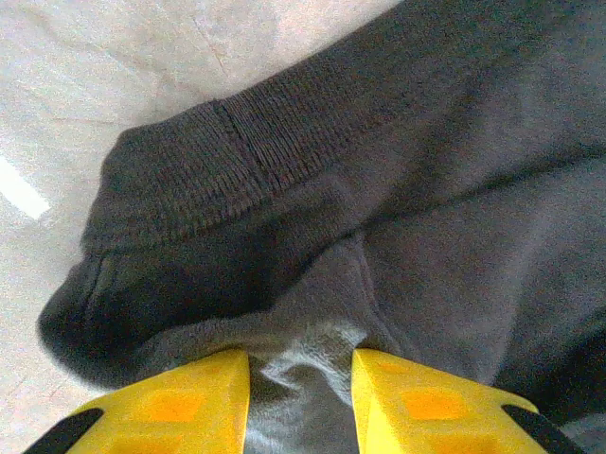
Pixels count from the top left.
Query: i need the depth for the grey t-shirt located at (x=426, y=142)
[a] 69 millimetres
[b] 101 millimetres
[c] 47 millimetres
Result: [b]
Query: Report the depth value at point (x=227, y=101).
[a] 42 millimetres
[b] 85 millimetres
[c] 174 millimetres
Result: [b]
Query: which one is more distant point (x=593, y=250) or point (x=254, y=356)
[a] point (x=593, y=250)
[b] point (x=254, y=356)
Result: [a]
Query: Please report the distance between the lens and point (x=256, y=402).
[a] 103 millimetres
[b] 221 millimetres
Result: [a]
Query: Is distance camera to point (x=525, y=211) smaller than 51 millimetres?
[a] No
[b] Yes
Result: [a]
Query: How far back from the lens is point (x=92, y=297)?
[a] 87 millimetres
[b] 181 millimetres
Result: [a]
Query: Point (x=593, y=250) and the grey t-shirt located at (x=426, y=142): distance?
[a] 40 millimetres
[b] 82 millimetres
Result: [b]
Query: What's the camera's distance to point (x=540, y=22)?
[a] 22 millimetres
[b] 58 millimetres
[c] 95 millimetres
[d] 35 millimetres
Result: [c]
